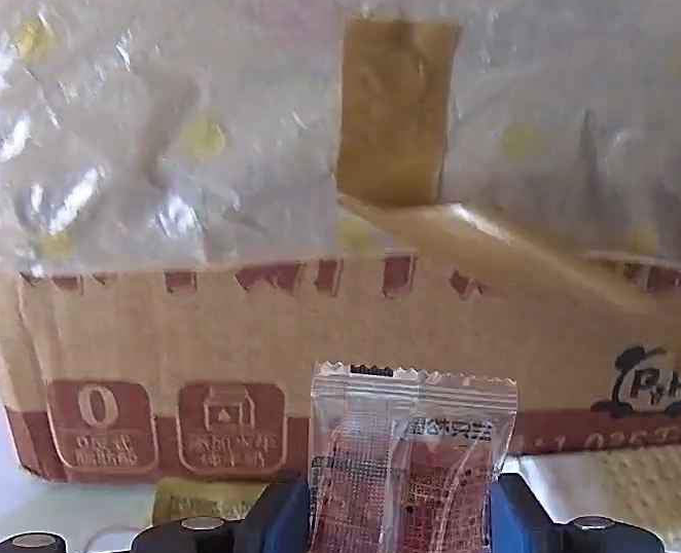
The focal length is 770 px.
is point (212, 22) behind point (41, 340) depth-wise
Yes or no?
no
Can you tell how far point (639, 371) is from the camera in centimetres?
26.2 cm
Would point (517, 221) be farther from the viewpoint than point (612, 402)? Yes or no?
no
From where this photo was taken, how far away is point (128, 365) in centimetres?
23.7 cm
